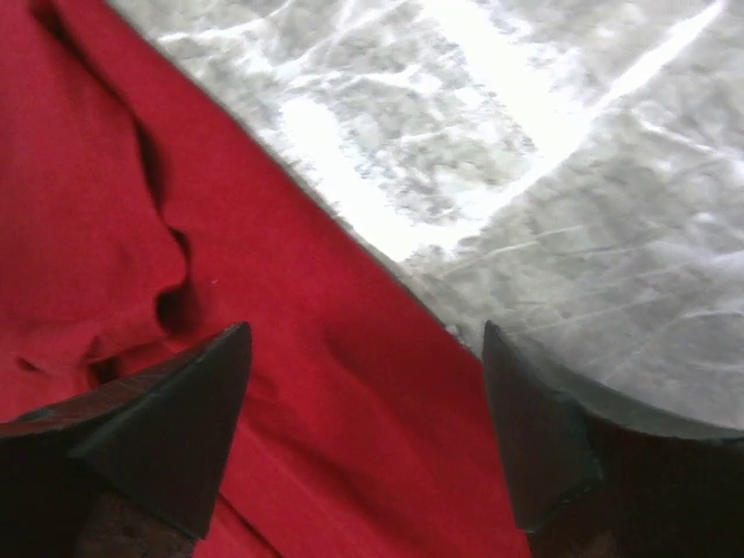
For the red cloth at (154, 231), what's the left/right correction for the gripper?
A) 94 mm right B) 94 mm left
B) 94 mm left
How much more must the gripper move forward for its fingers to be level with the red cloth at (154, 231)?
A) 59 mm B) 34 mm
A) 59 mm
